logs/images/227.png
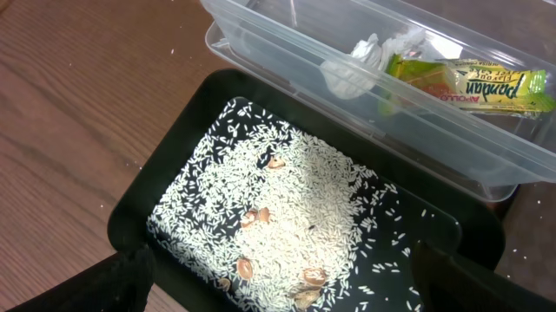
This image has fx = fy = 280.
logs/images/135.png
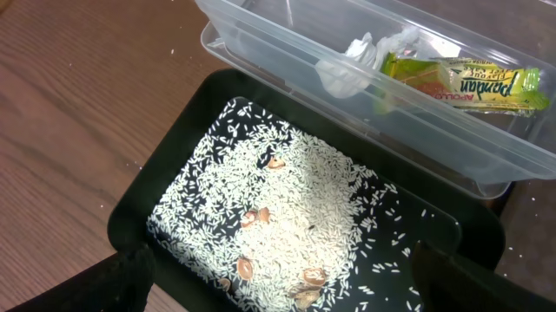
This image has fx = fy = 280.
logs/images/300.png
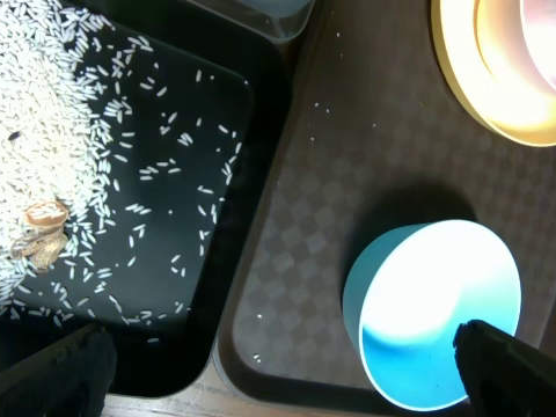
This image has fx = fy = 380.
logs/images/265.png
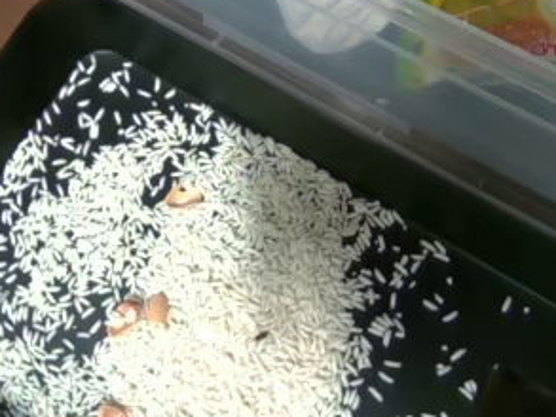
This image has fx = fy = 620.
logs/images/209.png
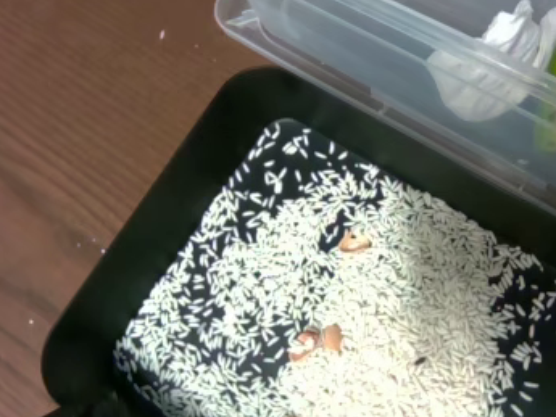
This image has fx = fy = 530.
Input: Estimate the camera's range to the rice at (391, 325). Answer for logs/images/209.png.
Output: Depth: 9.8 in.
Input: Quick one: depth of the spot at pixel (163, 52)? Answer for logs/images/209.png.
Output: Looks like 13.2 in.
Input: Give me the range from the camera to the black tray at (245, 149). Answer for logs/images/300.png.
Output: I'd say 8.8 in.
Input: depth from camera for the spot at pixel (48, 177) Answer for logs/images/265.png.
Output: I'd say 10.6 in.
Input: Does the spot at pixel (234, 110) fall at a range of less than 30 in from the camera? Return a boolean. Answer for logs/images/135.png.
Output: True
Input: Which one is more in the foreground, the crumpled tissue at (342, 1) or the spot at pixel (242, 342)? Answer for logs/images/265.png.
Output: The nearer one is the crumpled tissue at (342, 1).
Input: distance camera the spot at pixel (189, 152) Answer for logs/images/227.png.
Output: The spot at pixel (189, 152) sits about 11.0 in away.
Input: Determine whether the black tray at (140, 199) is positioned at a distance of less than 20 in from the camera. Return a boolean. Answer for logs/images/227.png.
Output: True
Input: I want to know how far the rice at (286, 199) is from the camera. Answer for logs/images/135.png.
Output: Estimated at 10.2 in.
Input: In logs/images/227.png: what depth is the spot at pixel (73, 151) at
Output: About 12.1 in from the camera.
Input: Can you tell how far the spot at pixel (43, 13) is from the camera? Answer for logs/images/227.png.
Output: About 14.2 in from the camera.
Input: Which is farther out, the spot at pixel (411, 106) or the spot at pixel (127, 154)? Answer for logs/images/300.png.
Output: The spot at pixel (411, 106) lies farther out.
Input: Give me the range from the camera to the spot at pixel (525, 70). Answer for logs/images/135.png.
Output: 9.3 in from the camera.
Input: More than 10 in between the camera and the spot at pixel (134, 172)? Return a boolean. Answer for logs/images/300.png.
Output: False
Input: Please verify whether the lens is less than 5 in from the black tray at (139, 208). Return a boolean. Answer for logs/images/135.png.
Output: False
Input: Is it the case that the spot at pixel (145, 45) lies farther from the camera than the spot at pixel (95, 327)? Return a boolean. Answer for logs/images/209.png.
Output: True
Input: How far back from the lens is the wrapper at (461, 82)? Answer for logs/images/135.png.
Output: Looks like 9.8 in.
